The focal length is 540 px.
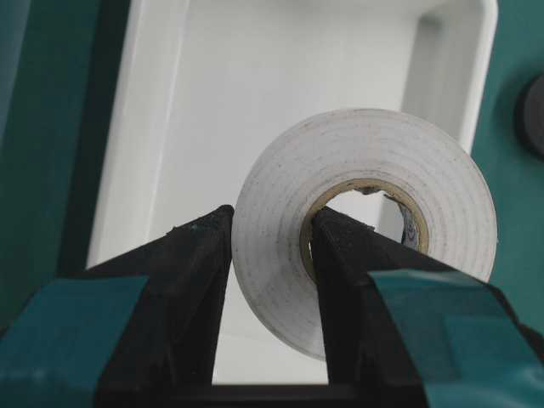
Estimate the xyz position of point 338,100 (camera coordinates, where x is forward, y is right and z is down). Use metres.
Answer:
(0.374, 0.051, -0.069)

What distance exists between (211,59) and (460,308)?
32.0 cm

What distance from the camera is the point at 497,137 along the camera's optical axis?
36.9 centimetres

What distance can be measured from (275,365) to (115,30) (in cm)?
26.0

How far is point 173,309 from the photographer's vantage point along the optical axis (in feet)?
0.306

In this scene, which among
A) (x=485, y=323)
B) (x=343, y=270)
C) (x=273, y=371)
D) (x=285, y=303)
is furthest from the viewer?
(x=273, y=371)

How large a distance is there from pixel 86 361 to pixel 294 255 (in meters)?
0.081

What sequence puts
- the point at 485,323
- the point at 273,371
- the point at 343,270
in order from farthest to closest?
the point at 273,371 → the point at 343,270 → the point at 485,323

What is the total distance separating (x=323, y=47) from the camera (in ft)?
1.223

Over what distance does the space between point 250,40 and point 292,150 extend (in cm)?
25.1

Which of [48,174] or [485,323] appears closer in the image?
[485,323]

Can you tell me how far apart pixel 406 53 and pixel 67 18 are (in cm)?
23.9

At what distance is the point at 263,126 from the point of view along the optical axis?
0.377 meters

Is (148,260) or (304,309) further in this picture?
(304,309)

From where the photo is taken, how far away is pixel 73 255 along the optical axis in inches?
15.42

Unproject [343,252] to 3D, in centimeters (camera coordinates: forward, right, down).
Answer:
(11.2, 1.6, 1.1)

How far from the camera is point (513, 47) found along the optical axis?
36.6 centimetres

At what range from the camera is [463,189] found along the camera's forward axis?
142 millimetres

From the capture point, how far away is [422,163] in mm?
142

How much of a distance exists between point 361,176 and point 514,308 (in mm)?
286

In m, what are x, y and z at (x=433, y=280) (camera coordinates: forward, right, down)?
(0.094, 0.030, 0.014)

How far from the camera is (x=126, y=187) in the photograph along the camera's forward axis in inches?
14.14

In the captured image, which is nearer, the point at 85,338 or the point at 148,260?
the point at 85,338
